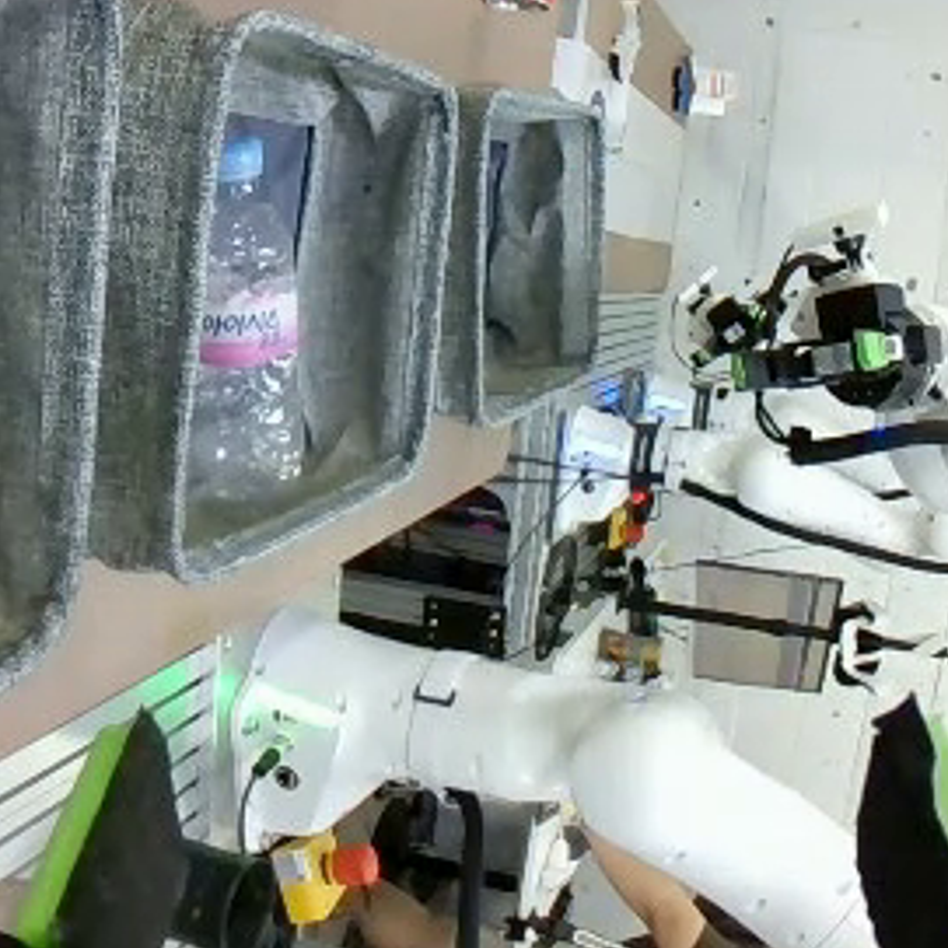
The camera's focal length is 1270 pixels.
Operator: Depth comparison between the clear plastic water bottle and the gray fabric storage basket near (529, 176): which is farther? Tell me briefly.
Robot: The gray fabric storage basket, by depth.
